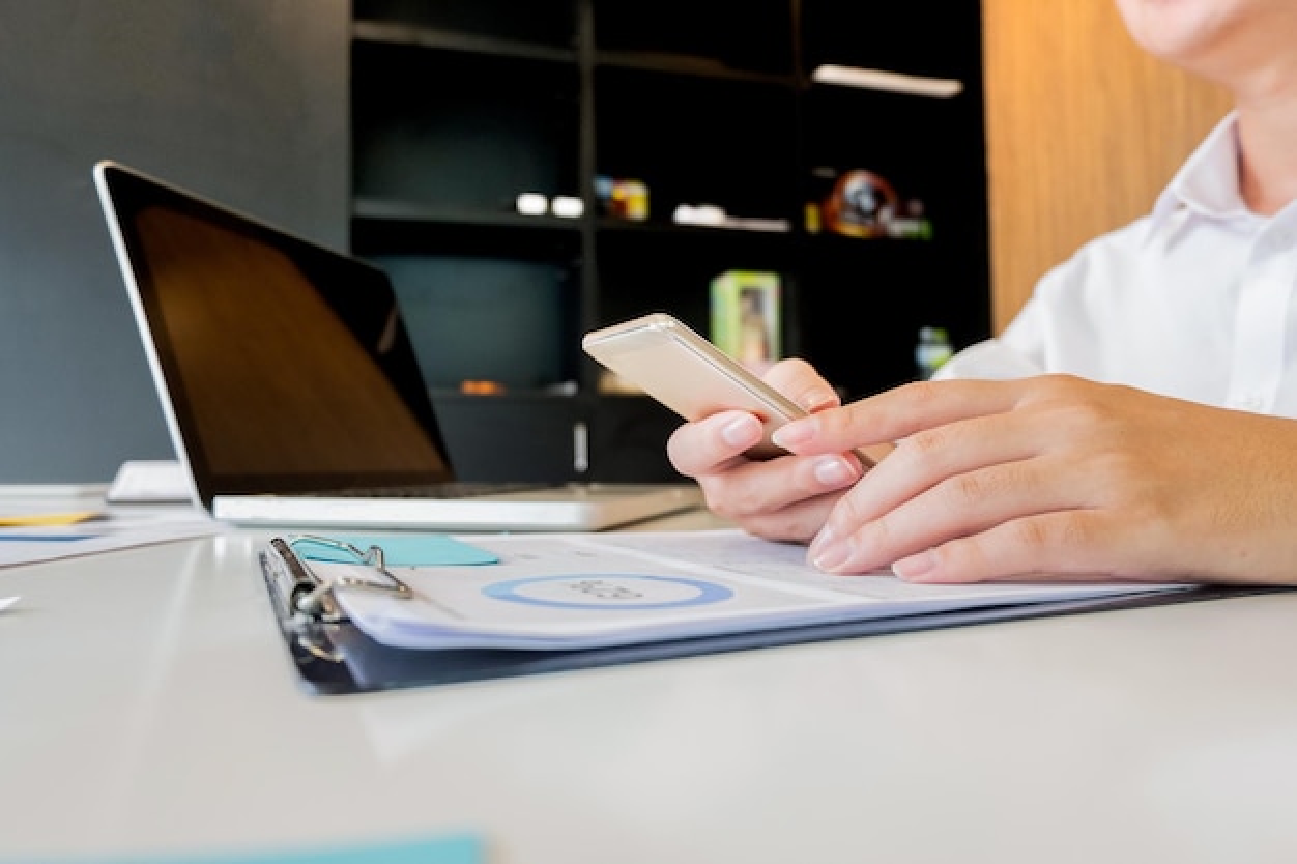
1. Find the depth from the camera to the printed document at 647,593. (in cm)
Approx. 37.7 cm
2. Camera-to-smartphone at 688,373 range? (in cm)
Approx. 50.8 cm
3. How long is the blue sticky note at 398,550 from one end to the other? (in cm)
Approx. 7.1 cm
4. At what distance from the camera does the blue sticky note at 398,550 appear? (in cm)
Approx. 46.6 cm
